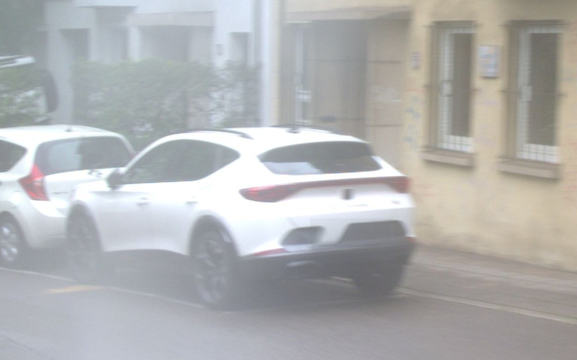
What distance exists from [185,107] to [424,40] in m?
4.39

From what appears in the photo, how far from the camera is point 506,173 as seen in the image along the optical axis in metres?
16.8

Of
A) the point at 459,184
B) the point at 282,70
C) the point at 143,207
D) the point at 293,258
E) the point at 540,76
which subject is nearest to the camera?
the point at 293,258

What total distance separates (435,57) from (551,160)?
2.45 metres

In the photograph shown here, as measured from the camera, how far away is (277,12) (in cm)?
2218

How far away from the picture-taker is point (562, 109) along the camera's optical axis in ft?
52.5

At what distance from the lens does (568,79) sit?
19.0 m

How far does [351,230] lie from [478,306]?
1263 mm

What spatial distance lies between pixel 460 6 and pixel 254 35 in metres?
6.28

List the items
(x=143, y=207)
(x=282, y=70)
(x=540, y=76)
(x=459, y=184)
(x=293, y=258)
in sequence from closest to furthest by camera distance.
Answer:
(x=293, y=258), (x=143, y=207), (x=540, y=76), (x=459, y=184), (x=282, y=70)

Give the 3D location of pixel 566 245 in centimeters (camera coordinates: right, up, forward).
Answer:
(262, -62, 1572)

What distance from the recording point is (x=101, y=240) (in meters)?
16.4

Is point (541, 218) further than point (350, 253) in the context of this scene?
Yes

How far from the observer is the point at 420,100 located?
18503 mm

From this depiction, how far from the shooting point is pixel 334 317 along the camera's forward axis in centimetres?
1340

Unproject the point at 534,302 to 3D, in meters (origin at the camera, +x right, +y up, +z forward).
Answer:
(2.04, -1.00, 13.79)

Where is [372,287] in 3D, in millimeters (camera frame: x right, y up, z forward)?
(695, -884, 13791)

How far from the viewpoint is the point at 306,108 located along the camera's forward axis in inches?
859

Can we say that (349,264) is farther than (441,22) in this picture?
No

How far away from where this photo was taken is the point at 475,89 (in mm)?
18079

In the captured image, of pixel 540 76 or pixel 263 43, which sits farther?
pixel 263 43

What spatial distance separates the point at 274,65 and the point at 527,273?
7373 millimetres

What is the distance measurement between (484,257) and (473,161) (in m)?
1.01
